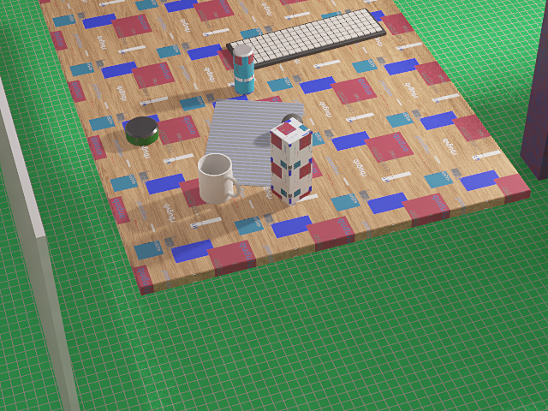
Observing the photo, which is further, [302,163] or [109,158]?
[109,158]

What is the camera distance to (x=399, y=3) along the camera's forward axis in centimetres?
521.0

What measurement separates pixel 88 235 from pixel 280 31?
1.18 metres

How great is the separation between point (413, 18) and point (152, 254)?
2628 millimetres

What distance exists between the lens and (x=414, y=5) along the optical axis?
519.9 cm

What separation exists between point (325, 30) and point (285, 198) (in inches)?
27.52

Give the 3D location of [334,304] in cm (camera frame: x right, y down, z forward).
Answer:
(19.7, 32.2, 396.6)

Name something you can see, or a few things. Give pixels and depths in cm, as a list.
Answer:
- mug (217, 179): 288.3 cm
- can (243, 69): 318.2 cm

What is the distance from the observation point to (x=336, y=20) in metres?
3.46

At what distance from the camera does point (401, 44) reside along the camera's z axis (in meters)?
3.40

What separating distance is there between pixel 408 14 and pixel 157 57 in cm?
202.8

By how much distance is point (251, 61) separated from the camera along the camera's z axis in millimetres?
3175

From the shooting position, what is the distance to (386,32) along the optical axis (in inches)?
134.90

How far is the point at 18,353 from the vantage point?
3.83 metres

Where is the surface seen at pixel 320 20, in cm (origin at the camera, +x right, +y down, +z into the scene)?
(13.3, -52.8, 346.9)

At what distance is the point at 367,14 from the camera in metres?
3.48

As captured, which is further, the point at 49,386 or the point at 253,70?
the point at 49,386
